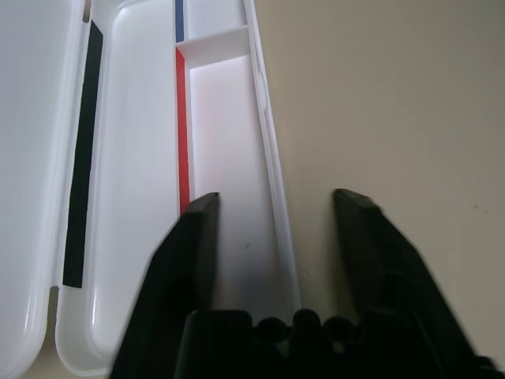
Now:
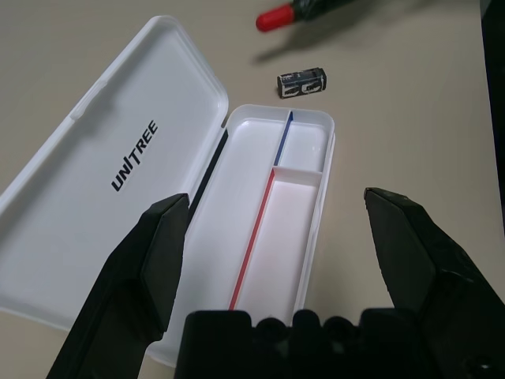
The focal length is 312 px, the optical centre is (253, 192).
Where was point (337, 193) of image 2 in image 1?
[280, 58]
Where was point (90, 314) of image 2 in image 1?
on the gripper
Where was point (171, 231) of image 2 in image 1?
on the gripper
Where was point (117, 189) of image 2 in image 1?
out of view
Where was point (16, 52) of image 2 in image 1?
out of view
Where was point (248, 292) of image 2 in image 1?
hidden
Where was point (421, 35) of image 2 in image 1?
out of view
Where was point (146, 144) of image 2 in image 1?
out of view
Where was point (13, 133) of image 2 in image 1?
out of view
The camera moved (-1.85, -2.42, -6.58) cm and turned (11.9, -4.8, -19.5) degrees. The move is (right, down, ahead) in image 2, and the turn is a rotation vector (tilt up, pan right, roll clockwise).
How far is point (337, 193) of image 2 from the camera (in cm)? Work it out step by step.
Same point in image 1: (280, 58)
Lens distortion: small
With the camera's turn undone = (280, 58) rotated by (-11.9, 4.8, 19.5) degrees = (335, 147)
Shift in y = 147 - 193 = -46 px
Pixels from centre = 147 - 192 = -45 px
Depth = (focal length × move down - pixels from centre × move ahead) / shift = (312 × (-2.42) - (-45) × (-6.58)) / (-46) = (-755.04 - 296.1) / (-46) = -1051.14 / (-46) = 22.9 cm
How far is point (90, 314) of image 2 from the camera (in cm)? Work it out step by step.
Same point in image 1: it moves with the camera, so can't triangulate
Estimated depth ≈ 6.8 cm
